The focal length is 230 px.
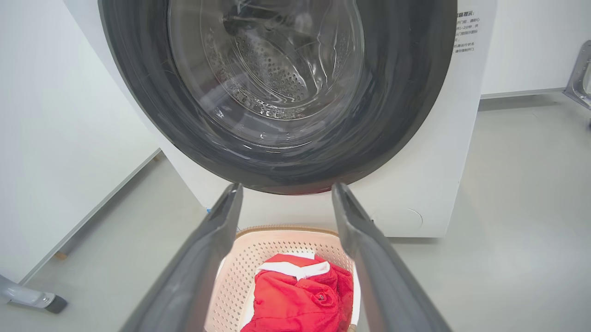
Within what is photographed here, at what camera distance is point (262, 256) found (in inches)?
21.06

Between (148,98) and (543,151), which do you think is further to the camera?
(543,151)

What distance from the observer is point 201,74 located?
1.303ft

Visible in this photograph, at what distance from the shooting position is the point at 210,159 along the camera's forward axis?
45.2 centimetres

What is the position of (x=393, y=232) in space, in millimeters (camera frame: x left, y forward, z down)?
(-228, 527, 112)

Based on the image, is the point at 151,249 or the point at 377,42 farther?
the point at 151,249

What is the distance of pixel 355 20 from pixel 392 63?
2.87 inches

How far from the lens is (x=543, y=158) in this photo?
2.093 feet

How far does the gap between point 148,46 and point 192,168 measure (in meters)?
0.248

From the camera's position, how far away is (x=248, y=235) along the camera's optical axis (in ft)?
1.666

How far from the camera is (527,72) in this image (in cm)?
73.8

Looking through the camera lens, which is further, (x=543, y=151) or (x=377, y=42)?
(x=543, y=151)

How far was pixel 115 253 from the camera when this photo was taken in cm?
84.4

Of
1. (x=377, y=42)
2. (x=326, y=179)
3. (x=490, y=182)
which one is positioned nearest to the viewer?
(x=377, y=42)

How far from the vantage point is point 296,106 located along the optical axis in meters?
0.409

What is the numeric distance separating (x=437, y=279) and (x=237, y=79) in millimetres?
568

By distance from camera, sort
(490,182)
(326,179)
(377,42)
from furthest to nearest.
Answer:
1. (490,182)
2. (326,179)
3. (377,42)

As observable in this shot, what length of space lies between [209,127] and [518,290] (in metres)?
0.668

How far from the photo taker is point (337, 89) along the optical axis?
0.362m

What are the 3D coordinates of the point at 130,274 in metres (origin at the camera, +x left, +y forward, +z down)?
(0.548, 0.738, 0.299)

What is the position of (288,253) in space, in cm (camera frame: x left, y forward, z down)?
(1.6, 51.5, 15.7)

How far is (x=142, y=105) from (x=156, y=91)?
0.038 metres

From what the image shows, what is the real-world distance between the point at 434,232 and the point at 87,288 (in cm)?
107.4
